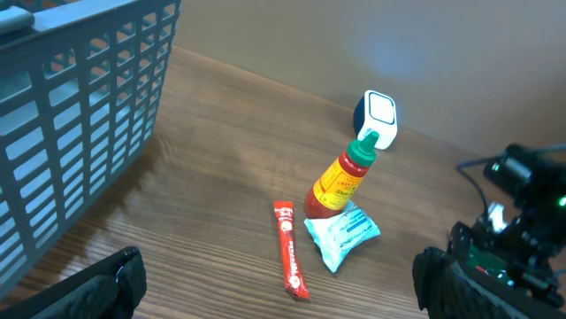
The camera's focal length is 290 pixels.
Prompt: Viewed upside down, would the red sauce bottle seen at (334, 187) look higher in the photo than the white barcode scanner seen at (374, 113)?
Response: yes

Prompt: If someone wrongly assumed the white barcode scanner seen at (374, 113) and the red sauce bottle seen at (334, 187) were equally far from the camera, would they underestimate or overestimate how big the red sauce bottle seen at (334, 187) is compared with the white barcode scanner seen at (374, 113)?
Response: overestimate

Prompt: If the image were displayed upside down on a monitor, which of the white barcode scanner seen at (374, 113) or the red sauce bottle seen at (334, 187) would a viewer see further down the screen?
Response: the white barcode scanner

